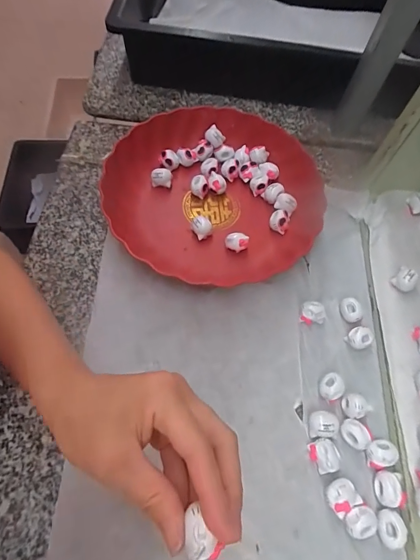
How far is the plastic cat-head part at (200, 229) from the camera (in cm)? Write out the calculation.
Edges: (194, 217), (208, 237)
Actual span ≈ 2.8 cm
Apparent span = √((208 - 194)² + (237 - 217)²) = 24 px
Focal length ≈ 350 px
Distance = focal length × actual span / apparent span = 350 × 2.8 / 24 = 40.8 cm
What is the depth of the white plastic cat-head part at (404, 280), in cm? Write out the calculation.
Edges: (414, 269), (397, 290)
Actual span ≈ 2.8 cm
Apparent span = √((414 - 397)² + (290 - 269)²) = 27 px
Distance = focal length × actual span / apparent span = 350 × 2.8 / 27 = 36.3 cm
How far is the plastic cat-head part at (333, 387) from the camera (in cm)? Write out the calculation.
Edges: (332, 372), (332, 402)
Actual span ≈ 2.9 cm
Apparent span = 402 - 372 = 30 px
Distance = focal length × actual span / apparent span = 350 × 2.9 / 30 = 33.8 cm
